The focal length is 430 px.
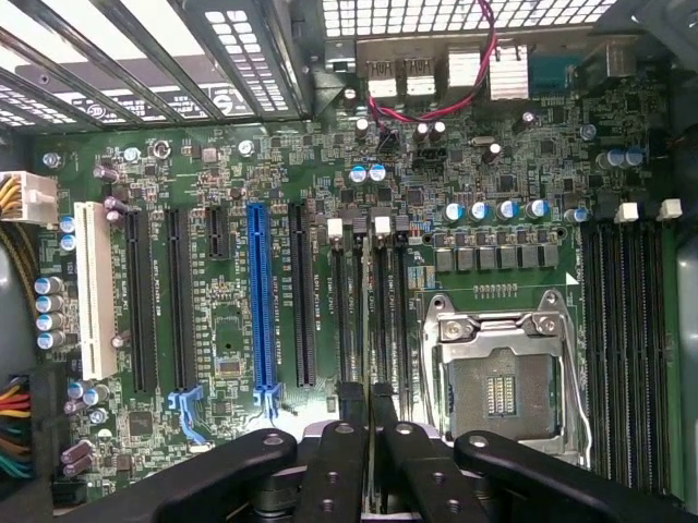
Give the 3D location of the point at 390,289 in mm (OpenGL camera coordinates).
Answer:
(21, -11, -214)

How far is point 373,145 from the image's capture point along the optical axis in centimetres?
21.6

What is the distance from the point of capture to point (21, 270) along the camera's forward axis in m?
0.21

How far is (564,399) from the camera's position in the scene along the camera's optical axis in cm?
21.0

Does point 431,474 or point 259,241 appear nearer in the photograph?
point 431,474

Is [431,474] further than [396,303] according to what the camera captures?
No

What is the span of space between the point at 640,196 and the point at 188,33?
0.21 meters

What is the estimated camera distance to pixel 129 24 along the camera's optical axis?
0.13 meters

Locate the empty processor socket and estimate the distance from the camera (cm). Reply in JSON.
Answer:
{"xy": [504, 384], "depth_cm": 21.2}

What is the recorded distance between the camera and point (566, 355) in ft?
0.70

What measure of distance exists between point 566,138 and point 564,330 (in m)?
0.10

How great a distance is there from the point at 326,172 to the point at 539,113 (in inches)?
4.37

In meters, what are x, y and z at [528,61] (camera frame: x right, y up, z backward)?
(0.085, 0.096, -0.199)

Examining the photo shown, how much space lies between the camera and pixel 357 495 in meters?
0.08

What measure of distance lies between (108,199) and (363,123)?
0.13 metres

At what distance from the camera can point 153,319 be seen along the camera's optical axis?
217mm

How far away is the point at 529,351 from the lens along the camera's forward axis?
0.21 meters
